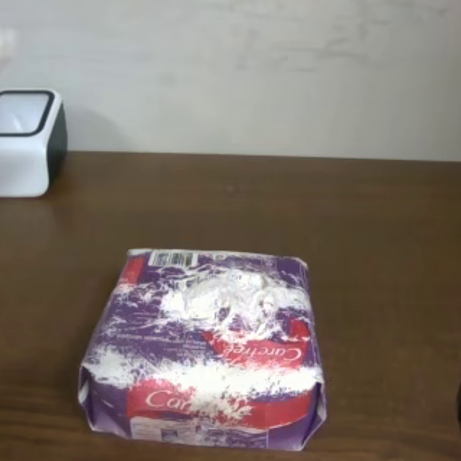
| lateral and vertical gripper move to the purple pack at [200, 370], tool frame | left by 0.8 centimeters / down by 10.5 centimeters |
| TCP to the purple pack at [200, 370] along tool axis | 11.3 centimeters |
